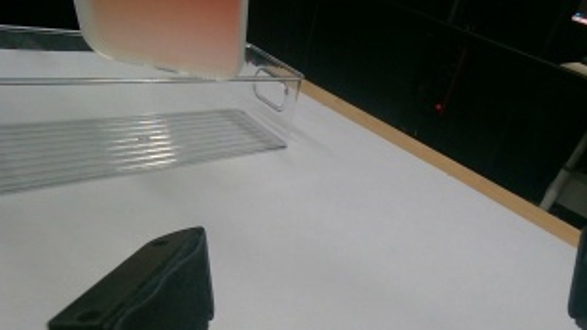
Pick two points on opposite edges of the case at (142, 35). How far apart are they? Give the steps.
Real span: about 8.0 cm
Opposite edges: (82, 35), (245, 35)
Apparent span = 245 - 82 = 163 px
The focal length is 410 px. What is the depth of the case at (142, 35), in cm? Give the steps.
Depth = focal length * real span / apparent span = 410 * 8.0 / 163 = 20.1 cm
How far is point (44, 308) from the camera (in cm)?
19.9
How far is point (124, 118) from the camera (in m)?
0.356
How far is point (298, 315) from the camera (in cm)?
24.0
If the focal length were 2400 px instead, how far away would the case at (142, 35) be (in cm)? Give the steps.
Depth = focal length * real span / apparent span = 2400 * 8.0 / 163 = 117.8 cm
